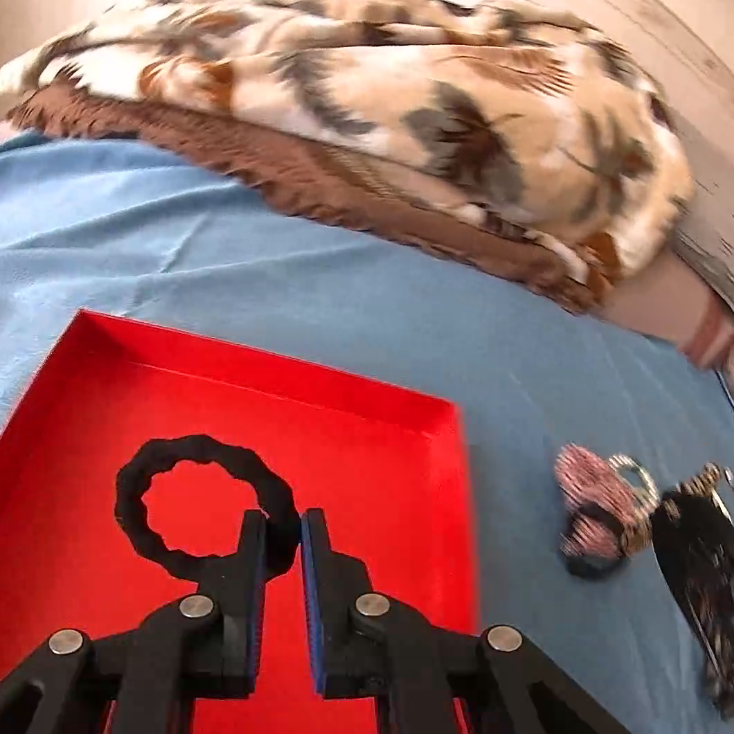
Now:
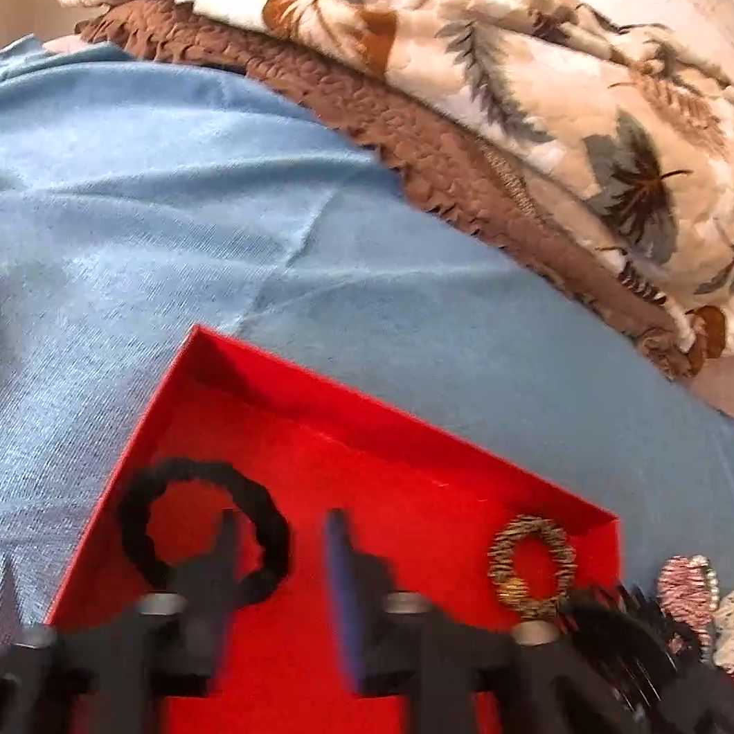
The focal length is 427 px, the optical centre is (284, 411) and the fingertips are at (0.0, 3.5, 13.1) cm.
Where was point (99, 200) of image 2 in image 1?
[30, 251]
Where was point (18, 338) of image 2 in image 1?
out of view
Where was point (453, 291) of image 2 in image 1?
[303, 269]
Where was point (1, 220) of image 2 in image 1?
out of view
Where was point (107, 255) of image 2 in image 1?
[36, 286]
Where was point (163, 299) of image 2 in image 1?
[73, 308]
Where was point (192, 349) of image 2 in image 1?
[77, 327]
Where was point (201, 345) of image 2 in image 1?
[85, 324]
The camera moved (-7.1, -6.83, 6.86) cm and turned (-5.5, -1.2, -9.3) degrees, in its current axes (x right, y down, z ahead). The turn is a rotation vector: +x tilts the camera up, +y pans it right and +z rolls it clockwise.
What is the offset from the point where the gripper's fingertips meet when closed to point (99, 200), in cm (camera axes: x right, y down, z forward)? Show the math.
In image 1: (30, 251)
Lens distortion: too large to triangulate
Depth ≈ 20.8 cm
Right of the camera ≈ -10.7 cm
Down from the camera ≈ -12.2 cm
From the fingertips = (right, down, depth) - fingertips = (-10.7, -12.2, 20.8) - (0.0, 3.5, 13.1) = (-10.7, -15.7, 7.7) cm
If I closed now, would that point be between the fingertips? no
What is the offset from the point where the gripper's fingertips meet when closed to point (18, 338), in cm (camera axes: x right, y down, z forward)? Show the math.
In image 1: out of view, so can't triangulate
Depth ≈ 16.6 cm
Right of the camera ≈ -12.2 cm
Down from the camera ≈ -3.3 cm
From the fingertips = (right, down, depth) - fingertips = (-12.2, -3.3, 16.6) - (0.0, 3.5, 13.1) = (-12.2, -6.8, 3.5) cm
If I closed now, would that point be between the fingertips? no
